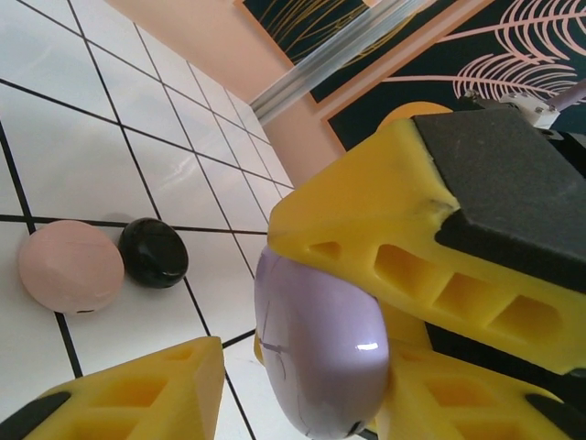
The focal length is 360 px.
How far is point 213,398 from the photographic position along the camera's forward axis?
0.287 feet

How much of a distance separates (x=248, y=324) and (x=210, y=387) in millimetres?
229

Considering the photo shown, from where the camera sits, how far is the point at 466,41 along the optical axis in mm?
644

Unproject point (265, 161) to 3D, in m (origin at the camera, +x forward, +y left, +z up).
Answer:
(0.605, 0.042, 0.100)

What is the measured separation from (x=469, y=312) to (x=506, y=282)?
11mm

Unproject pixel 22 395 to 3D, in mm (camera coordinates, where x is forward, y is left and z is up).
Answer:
(145, 109, -70)

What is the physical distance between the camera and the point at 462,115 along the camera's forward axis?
83 mm

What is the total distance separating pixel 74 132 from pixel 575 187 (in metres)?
0.283

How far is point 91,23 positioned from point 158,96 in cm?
8.9

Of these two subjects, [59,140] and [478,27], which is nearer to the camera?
[59,140]

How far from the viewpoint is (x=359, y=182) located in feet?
0.238

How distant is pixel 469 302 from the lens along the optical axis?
0.069 m

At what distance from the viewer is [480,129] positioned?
0.257 feet

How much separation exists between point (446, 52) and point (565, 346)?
719mm

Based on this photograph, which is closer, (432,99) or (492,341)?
(492,341)

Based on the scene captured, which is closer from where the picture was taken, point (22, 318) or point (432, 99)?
point (22, 318)

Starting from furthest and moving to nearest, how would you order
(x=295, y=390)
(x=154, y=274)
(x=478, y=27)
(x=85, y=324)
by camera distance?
(x=478, y=27) → (x=154, y=274) → (x=85, y=324) → (x=295, y=390)

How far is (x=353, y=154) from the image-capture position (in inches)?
3.21

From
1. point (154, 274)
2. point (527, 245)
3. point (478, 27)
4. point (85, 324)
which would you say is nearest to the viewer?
point (527, 245)

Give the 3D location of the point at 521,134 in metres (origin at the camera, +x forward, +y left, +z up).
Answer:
(0.079, -0.050, 0.019)

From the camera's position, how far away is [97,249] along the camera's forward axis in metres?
0.189

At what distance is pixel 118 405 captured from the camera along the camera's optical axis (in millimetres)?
68

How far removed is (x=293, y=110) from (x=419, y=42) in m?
0.273
